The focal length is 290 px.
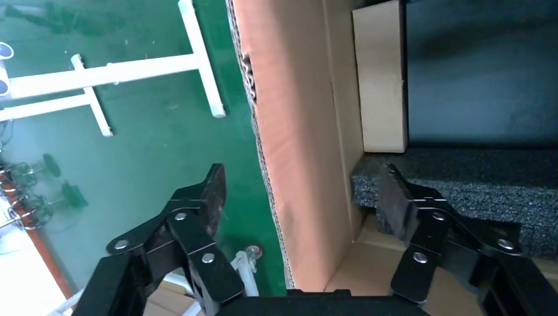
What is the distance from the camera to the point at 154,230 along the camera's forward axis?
0.106 meters
